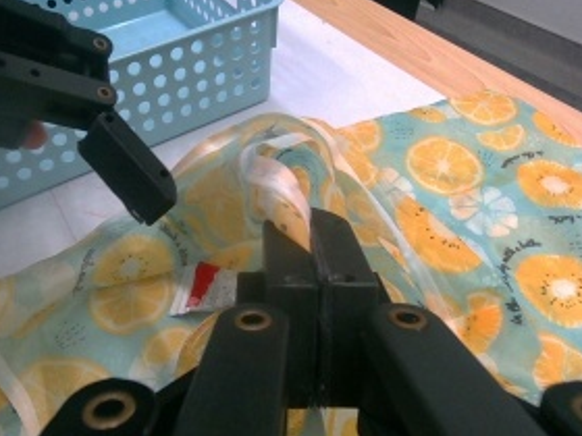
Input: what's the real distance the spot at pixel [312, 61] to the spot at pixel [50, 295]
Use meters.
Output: Approximately 0.291 meters.
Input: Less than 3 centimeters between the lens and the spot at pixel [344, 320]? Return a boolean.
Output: False
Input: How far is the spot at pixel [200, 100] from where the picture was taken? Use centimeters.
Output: Approximately 32.7 centimeters.
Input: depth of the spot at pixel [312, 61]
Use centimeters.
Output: Approximately 40.9 centimeters.
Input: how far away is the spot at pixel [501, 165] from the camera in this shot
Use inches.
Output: Approximately 12.5 inches.
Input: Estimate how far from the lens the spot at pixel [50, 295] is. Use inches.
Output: Approximately 9.7 inches.
